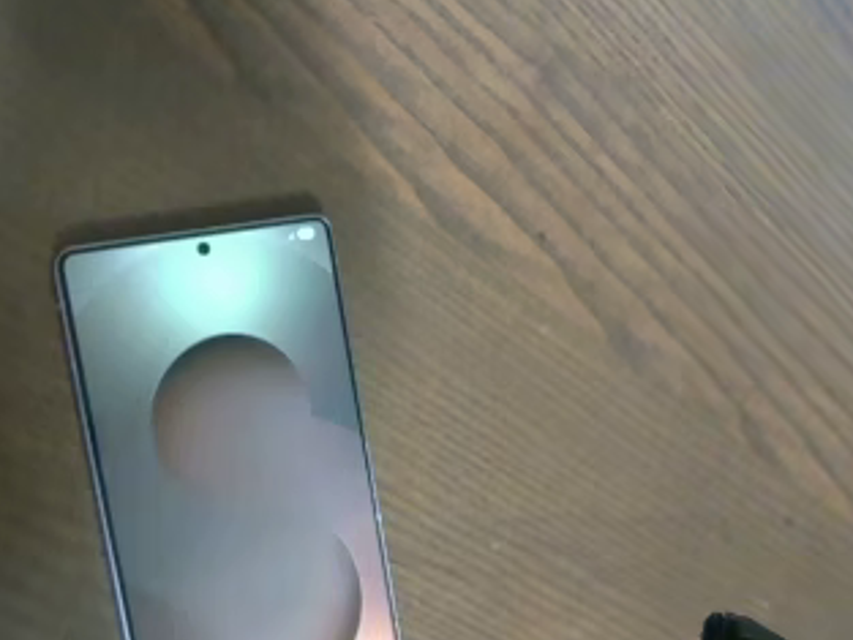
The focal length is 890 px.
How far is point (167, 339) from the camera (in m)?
0.226
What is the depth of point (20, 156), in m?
0.220
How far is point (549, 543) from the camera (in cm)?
30.2
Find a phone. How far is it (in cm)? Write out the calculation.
Position in the image: (208, 347)
Edges: (108, 549), (374, 502)
Apparent span = √((374 - 108)² + (549 - 502)²) = 270 px
Actual span ≈ 7.5 cm
Depth = focal length · actual span / apparent span = 890 · 7.5 / 270 = 24.7 cm
